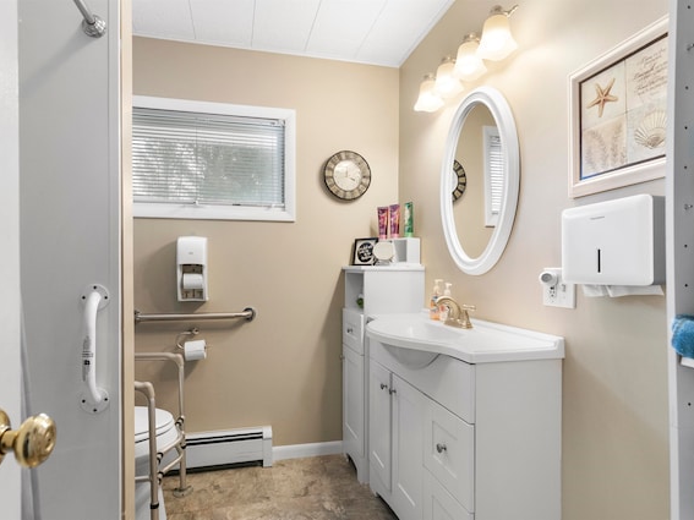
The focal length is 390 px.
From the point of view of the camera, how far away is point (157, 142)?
2314mm

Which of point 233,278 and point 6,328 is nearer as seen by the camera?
point 6,328

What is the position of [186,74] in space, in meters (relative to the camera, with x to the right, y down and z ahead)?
(-0.99, -1.14, 2.34)

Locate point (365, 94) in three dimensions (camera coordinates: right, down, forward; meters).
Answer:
(0.12, -1.12, 2.63)

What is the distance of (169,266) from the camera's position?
230 cm

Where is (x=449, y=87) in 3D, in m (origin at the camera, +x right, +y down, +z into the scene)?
(0.50, -0.85, 1.92)

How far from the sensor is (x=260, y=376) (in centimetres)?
244

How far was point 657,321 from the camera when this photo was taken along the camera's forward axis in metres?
1.04

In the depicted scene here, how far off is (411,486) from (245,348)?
49.8 inches

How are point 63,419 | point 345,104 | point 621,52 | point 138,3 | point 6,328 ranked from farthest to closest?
point 345,104
point 138,3
point 621,52
point 63,419
point 6,328

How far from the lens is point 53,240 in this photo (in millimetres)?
918

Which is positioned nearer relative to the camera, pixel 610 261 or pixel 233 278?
pixel 610 261

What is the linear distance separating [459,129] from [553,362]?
1172mm

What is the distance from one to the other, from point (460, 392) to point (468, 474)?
0.82ft

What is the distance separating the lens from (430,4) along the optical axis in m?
2.03

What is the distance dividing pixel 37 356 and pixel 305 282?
168 centimetres

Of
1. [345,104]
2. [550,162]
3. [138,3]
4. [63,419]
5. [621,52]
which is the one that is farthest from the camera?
[345,104]

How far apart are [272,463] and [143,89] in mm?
2407

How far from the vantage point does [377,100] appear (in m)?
2.65

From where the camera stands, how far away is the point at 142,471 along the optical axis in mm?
1693

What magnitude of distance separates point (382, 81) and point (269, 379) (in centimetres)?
213

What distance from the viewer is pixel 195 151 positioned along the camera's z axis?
2.38 meters

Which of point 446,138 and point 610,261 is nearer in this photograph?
point 610,261
